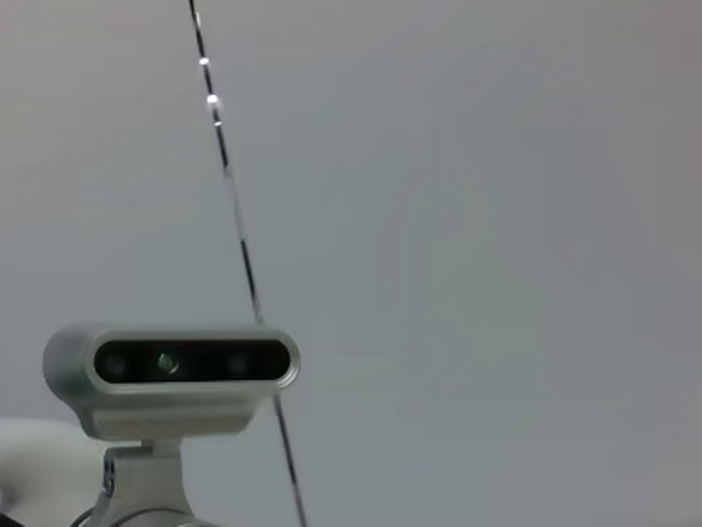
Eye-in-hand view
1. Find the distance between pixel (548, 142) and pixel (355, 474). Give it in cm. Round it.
~30 centimeters
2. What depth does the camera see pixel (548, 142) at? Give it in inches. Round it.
~34 inches
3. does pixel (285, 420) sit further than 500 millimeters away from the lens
yes
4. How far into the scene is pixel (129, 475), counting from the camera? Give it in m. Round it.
~0.41 meters
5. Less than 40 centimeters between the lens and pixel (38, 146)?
no
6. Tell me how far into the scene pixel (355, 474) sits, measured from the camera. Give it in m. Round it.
~0.84 meters
